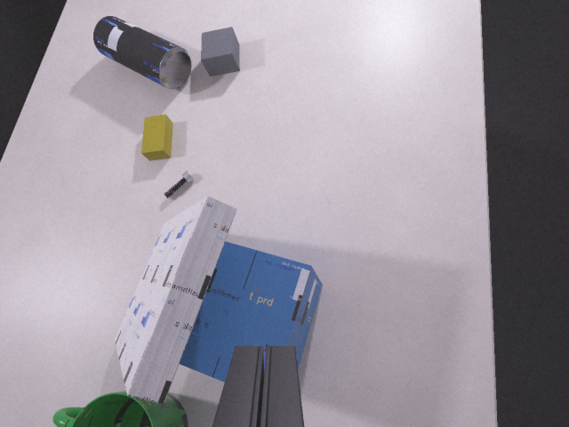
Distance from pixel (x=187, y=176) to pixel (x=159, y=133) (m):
0.068
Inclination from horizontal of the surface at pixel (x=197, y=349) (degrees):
0
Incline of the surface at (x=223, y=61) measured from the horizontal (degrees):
90
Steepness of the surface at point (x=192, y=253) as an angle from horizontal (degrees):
39
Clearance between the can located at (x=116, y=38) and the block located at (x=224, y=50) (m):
0.018
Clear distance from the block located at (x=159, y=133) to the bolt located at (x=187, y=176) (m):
0.036
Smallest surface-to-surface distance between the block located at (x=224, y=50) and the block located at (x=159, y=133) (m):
0.079
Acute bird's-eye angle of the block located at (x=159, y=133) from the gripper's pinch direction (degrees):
87
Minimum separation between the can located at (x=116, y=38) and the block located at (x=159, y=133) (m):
0.039
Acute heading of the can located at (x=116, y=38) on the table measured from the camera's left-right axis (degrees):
35
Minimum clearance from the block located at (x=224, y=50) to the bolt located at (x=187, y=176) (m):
0.140
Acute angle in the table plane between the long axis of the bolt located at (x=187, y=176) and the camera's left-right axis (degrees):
41
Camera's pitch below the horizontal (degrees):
67
